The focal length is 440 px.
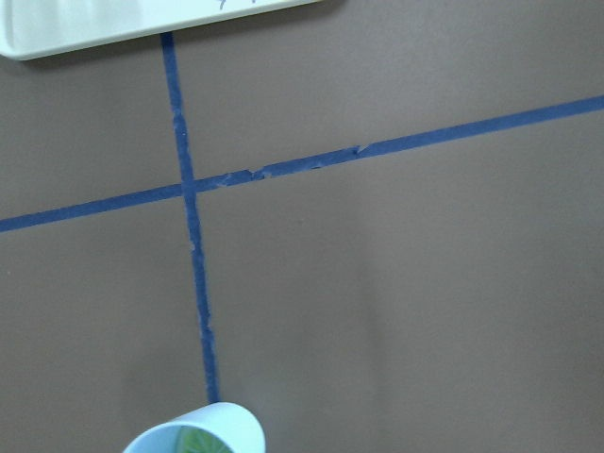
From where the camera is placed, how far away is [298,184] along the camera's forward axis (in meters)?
0.324

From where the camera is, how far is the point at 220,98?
0.339 metres

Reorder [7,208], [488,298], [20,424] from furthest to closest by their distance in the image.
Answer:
[7,208]
[20,424]
[488,298]

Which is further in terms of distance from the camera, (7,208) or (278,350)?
(7,208)

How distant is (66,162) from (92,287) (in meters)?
0.102

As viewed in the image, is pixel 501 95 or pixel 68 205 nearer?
pixel 501 95

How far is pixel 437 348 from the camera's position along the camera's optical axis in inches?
11.77

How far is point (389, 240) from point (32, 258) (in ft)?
0.897

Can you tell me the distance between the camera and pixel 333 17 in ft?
1.111

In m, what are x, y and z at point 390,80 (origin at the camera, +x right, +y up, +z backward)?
(0.065, 0.108, -0.327)

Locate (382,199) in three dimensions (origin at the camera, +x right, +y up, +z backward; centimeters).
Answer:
(5.8, 1.8, -31.6)

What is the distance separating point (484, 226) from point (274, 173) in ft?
0.511

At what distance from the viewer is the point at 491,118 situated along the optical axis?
316 mm

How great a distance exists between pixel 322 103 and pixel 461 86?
10.3 centimetres

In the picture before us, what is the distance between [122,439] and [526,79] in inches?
15.40

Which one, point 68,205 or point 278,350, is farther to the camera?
point 68,205

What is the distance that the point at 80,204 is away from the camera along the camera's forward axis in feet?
1.115

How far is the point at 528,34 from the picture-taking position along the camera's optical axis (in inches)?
12.64

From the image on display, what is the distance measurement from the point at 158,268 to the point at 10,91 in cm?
19.8

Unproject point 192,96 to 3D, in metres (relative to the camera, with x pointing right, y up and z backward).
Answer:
(-0.087, 0.101, -0.342)

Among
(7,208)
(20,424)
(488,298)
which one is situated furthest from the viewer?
(7,208)

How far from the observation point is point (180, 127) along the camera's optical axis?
1.113ft

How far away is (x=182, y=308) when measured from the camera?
0.321 m
